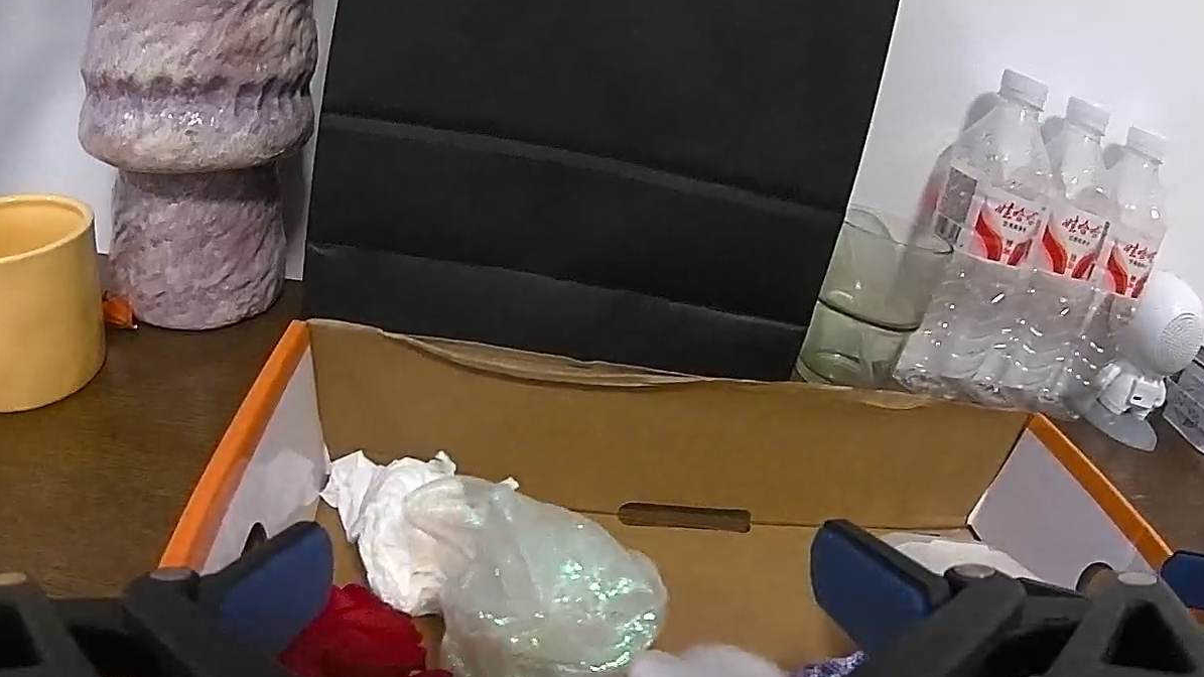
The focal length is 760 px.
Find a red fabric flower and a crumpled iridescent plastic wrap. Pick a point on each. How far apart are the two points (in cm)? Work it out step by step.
Red fabric flower: at (365, 646), depth ~ 16.2 cm
Crumpled iridescent plastic wrap: at (546, 604), depth ~ 18.0 cm
Offset in the image plane ~ 4.3 cm
Depth offset = 18.0 - 16.2 = 1.8 cm
Total distance = sqrt(offset in the image plane**2 + depth offset**2) = sqrt(4.3**2 + 1.8**2) = 4.7 cm
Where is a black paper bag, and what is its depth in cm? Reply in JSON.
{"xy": [608, 71], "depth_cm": 32.2}
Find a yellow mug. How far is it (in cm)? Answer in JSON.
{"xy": [3, 303], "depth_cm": 25.5}
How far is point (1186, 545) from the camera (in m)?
0.352
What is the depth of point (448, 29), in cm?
31.1
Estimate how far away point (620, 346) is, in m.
0.374
